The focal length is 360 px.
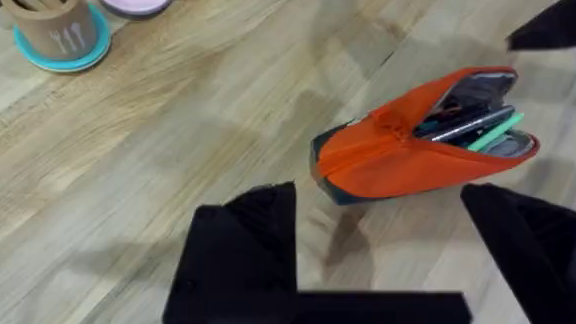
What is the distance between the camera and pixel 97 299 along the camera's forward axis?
305 millimetres

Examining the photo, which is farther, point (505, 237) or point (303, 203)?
point (303, 203)

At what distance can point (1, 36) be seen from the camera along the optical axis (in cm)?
35.2

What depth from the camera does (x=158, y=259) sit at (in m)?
0.324

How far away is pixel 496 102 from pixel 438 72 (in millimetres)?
88

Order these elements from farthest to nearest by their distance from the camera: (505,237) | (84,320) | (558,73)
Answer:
(558,73), (84,320), (505,237)

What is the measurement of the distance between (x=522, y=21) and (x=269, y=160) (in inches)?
17.34

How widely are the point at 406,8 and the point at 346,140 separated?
255mm

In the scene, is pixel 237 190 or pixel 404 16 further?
pixel 404 16

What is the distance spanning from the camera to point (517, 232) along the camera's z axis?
12.9 centimetres

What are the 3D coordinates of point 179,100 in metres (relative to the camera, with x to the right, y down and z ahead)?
(-0.109, -0.062, 0.372)

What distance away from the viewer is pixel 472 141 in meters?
0.389

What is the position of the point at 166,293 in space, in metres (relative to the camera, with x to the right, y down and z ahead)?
(-0.105, 0.114, 0.318)

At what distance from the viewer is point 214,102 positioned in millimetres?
380

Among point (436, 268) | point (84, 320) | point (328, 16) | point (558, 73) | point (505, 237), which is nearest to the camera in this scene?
point (505, 237)

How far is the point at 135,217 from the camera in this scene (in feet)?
1.083

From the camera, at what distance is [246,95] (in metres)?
0.391

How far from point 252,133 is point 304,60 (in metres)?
0.111

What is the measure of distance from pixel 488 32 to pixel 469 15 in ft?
0.116

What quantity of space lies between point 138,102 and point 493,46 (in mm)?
460

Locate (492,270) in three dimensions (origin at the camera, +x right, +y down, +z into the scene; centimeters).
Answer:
(22.5, 11.9, 39.3)

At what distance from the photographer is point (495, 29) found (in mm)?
506

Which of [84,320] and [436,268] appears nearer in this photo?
[84,320]
